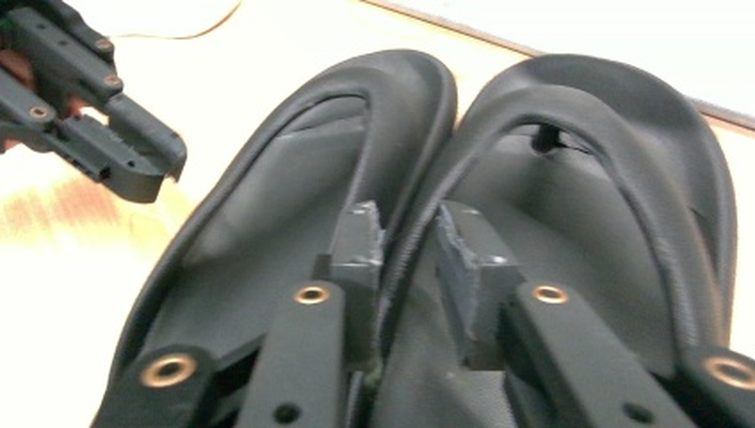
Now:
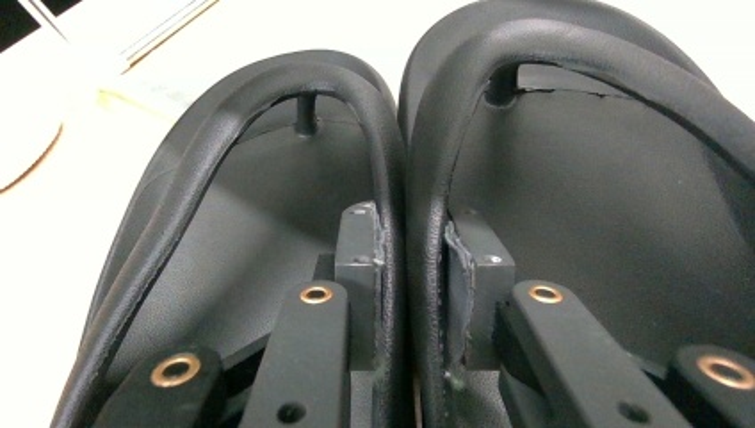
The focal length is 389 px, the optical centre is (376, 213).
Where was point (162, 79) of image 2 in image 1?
out of view
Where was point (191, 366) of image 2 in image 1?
on the gripper
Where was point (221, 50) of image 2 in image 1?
out of view
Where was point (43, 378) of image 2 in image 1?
[247, 118]
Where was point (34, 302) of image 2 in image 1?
[237, 85]
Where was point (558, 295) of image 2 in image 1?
on the gripper
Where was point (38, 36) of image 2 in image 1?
out of view
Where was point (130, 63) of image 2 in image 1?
out of view
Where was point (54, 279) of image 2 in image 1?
[248, 73]
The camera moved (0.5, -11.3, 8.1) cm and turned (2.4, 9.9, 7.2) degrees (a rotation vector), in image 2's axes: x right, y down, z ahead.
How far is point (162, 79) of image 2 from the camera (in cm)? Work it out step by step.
In image 1: out of view, so can't triangulate
Depth by eye ≈ 27.4 cm
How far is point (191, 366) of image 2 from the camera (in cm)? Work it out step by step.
In image 1: it moves with the camera, so can't triangulate
Depth by eye ≈ 5.8 cm
